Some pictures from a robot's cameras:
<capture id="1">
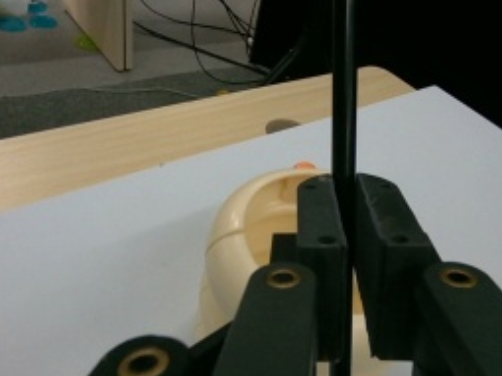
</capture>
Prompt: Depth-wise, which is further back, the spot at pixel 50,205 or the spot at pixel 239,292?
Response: spot at pixel 50,205

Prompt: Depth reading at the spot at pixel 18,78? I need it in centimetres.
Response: 160

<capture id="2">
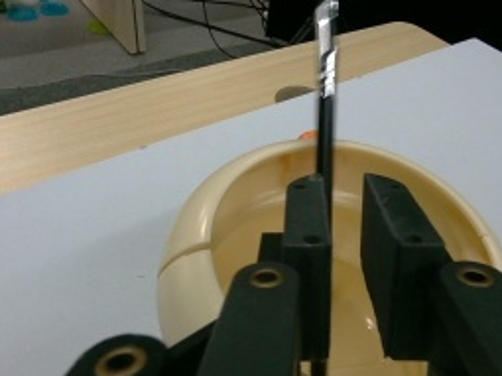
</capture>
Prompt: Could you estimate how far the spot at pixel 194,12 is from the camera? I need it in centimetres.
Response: 195

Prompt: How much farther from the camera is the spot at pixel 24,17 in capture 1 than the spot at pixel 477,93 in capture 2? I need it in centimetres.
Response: 153

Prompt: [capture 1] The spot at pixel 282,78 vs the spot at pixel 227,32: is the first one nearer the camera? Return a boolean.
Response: True

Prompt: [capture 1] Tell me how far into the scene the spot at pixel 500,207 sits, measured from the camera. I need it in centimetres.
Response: 38

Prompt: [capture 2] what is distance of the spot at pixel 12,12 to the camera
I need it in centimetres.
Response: 181

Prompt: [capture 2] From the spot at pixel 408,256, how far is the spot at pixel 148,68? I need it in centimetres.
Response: 166

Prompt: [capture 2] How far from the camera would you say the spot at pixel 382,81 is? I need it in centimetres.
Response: 37

